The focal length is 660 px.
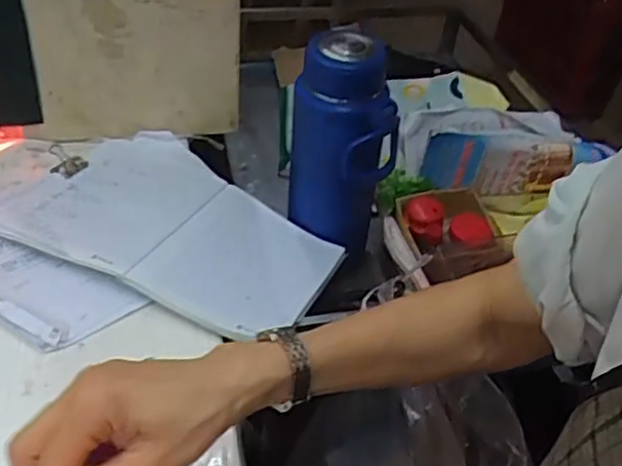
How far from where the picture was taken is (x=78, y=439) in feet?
1.117

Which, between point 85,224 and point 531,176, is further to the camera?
point 531,176

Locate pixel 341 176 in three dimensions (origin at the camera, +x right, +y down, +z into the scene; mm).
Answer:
(32, -60, 695)

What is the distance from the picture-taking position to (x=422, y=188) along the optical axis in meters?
0.799

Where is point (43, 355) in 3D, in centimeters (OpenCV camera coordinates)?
(-22.2, 10.2, 54.6)

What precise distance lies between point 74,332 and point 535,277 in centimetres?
39.4

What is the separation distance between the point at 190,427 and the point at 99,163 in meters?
0.454

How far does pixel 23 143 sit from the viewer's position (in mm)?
758

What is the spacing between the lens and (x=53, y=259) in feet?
2.018

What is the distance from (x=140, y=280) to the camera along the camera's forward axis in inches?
23.75

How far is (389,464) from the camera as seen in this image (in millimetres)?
814

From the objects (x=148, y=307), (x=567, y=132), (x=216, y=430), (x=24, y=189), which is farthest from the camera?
(x=567, y=132)

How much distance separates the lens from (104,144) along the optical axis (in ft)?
2.523

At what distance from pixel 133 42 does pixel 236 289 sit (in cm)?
30.2

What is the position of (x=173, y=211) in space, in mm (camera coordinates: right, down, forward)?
(-144, -22, 694)

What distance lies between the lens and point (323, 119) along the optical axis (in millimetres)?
667

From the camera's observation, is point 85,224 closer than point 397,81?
Yes

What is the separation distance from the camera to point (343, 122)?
2.156ft

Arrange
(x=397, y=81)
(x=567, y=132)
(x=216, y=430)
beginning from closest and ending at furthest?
(x=216, y=430) < (x=567, y=132) < (x=397, y=81)

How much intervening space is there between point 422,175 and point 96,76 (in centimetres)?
39.4

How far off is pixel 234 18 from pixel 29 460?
54.8 centimetres

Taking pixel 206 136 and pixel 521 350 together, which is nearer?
pixel 521 350

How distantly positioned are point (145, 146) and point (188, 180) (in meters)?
0.079
